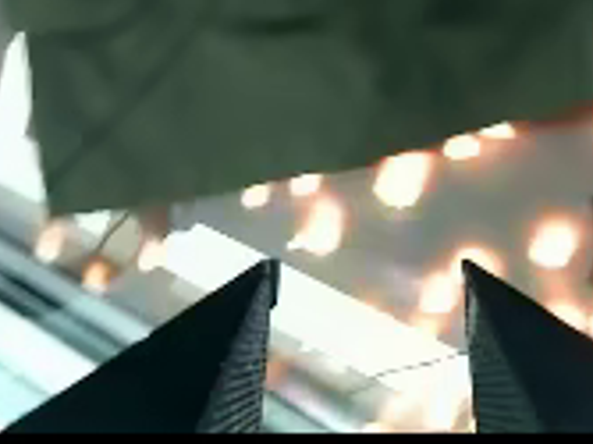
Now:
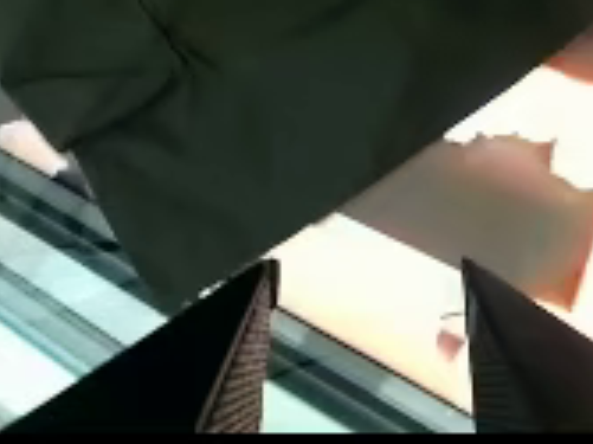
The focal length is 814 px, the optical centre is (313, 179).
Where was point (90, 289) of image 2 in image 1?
[38, 345]
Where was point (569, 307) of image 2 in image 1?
hidden
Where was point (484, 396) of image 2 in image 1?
on the gripper
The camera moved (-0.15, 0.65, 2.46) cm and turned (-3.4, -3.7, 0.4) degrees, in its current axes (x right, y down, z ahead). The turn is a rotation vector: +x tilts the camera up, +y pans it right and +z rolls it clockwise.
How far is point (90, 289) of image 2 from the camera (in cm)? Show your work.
Same point in image 1: (38, 345)
Lens distortion: small
Without the rotation = (38, 345) rotated by (3.4, 3.7, -0.4) degrees = (99, 294)
Disparity in x = 99 - 90 = 9 px, too small to triangulate
Estimated depth: about 42.2 cm
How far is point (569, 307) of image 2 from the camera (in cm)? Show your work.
Same point in image 1: hidden, so can't triangulate
Estimated depth: about 29.8 cm
